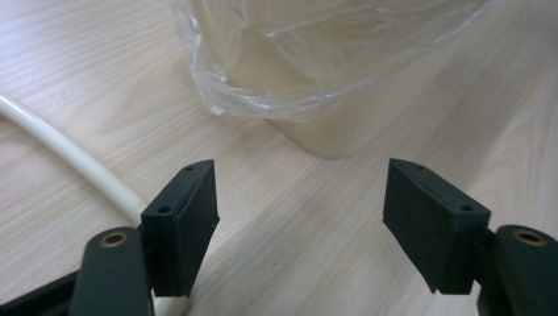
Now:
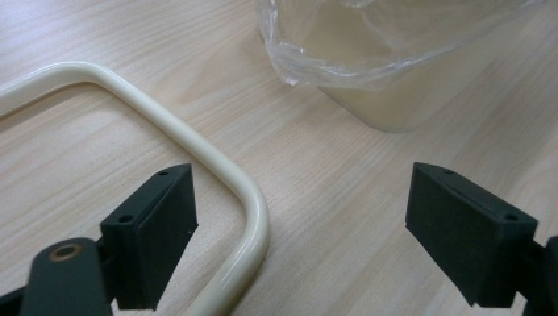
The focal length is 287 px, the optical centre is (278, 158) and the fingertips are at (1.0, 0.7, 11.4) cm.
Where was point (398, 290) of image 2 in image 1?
out of view
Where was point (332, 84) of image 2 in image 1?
[258, 115]
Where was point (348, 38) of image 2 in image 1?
[269, 68]
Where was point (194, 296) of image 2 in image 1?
out of view
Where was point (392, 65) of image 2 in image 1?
[313, 98]
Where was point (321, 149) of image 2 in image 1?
[255, 181]
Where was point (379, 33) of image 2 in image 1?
[297, 65]
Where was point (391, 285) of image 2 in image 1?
out of view
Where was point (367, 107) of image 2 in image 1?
[303, 134]
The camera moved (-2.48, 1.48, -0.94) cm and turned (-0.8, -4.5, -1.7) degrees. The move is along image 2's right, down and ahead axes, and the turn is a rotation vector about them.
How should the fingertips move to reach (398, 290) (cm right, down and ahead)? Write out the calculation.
Match in image 1: out of view, so can't triangulate
Estimated depth ≈ 12.4 cm
Right of the camera = (x - centre x) × depth / focal length = (398 - 278) × 12.4 / 287 = 5.2 cm
Down from the camera = (y - centre y) × depth / focal length = (290 - 158) × 12.4 / 287 = 5.7 cm
From the fingertips = (right, down, depth) - fingertips = (5.2, 5.7, 12.4) - (1.0, 0.7, 11.4) = (4.2, 5.0, 1.0) cm
Between the fingers? no
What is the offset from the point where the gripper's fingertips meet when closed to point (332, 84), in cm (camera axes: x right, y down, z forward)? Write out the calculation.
Match in image 1: (258, 115)
Lens distortion: small
Without the rotation = (258, 115) rotated by (0.8, 4.5, 1.7) degrees = (282, 111)
Shift in x = 282 - 332 = -50 px
Pixels from centre = 282 - 278 = 4 px
Depth = (focal length × move right - pixels from centre × move ahead) / shift = (287 × (-2.48) - 4 × (-0.94)) / (-50) = (-711.76 - (-3.76)) / (-50) = -708 / (-50) = 14.2 cm
Right of the camera = (x - centre x) × depth / focal length = (332 - 278) × 14.2 / 287 = 2.7 cm
Down from the camera = (y - centre y) × depth / focal length = (84 - 158) × 14.2 / 287 = -3.7 cm
From the fingertips = (right, down, depth) - fingertips = (2.7, -3.7, 14.2) - (1.0, 0.7, 11.4) = (1.7, -4.4, 2.8) cm
Between the fingers? no
